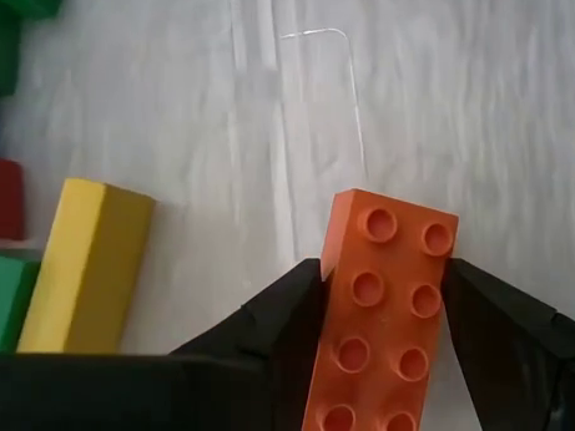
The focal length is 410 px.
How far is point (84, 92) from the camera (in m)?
0.150
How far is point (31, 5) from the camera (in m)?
0.150
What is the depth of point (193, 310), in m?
0.134
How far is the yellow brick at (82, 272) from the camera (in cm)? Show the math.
True size ≈ 2.8 cm
Endpoints: (41, 261), (134, 288)
Size in the image = √((134 − 41)² + (288 − 261)²) = 97 px
Depth = focal length × true size ÷ size in the image = 410 × 2.8 ÷ 97 = 11.8 cm
